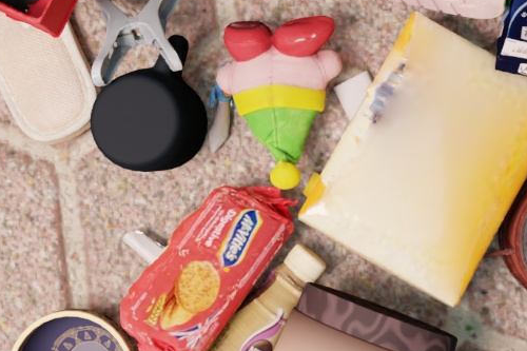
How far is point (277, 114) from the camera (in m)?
0.772
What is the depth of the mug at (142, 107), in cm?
82.6
